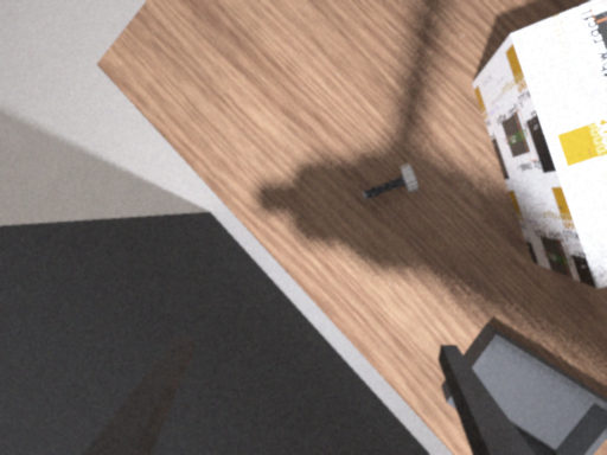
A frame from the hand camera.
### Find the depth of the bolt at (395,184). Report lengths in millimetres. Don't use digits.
Three hundred twelve millimetres.

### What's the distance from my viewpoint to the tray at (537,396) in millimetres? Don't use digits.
Three hundred twelve millimetres.

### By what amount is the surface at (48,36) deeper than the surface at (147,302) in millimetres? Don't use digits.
Five hundred forty-four millimetres.

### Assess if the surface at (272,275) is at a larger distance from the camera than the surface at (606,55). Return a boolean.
True

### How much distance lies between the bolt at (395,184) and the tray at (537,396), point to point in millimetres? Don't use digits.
Two hundred nine millimetres.

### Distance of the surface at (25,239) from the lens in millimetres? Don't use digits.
Four hundred ninety millimetres.

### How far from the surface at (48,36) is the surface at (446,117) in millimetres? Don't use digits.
One thousand two hundred seventy-nine millimetres.

